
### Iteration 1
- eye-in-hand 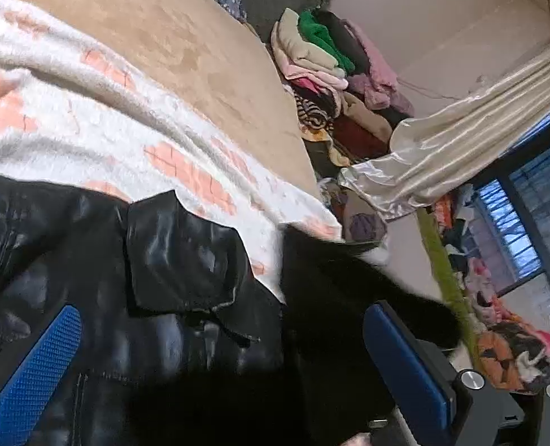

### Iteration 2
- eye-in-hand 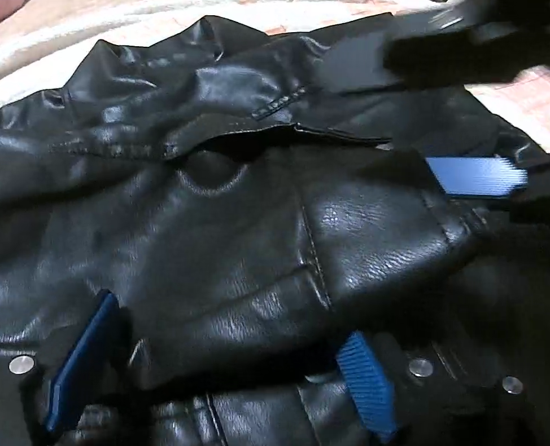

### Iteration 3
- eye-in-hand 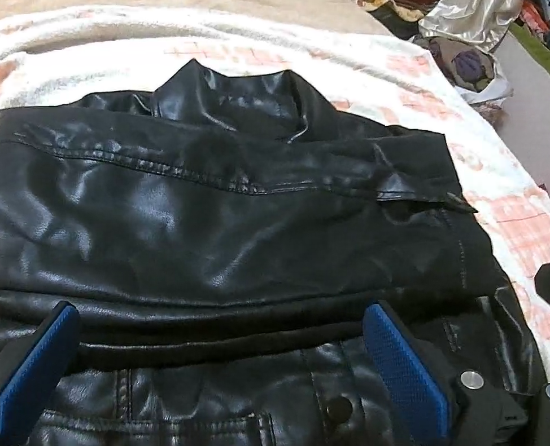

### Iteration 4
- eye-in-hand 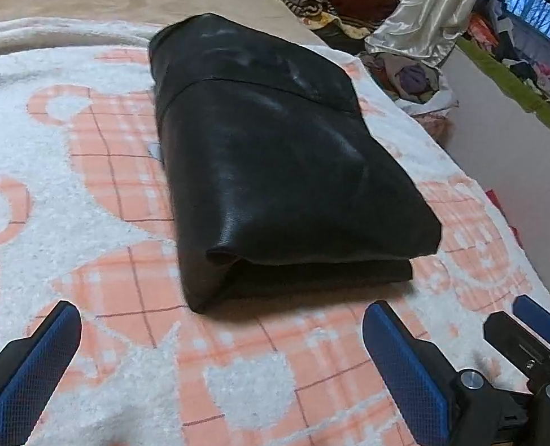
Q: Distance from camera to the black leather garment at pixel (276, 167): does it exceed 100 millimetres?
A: Yes.
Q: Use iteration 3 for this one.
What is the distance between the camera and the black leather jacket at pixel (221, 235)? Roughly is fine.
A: 209 millimetres.
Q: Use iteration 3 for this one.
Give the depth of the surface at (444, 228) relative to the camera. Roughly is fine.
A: 263 millimetres.
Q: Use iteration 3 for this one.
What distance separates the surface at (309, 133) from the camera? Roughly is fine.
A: 317 millimetres.
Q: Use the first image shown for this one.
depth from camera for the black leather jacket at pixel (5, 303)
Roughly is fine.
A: 180 millimetres.
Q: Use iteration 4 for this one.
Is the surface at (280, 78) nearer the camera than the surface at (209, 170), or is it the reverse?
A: The surface at (209, 170).
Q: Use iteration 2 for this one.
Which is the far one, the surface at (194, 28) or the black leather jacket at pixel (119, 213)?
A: The surface at (194, 28).
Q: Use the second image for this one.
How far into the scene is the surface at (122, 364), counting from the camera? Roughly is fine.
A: 100 millimetres.
